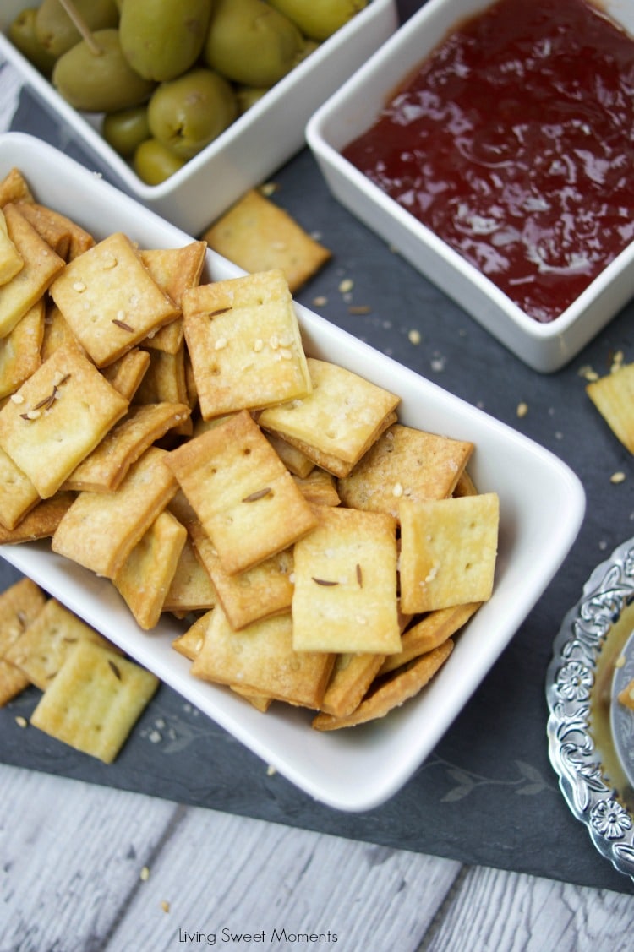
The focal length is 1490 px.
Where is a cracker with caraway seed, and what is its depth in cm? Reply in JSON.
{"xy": [241, 492], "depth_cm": 31.8}
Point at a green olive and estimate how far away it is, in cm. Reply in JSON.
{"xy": [99, 76], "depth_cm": 37.4}
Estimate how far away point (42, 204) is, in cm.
35.6
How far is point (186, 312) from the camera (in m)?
0.327
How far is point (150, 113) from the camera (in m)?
0.377
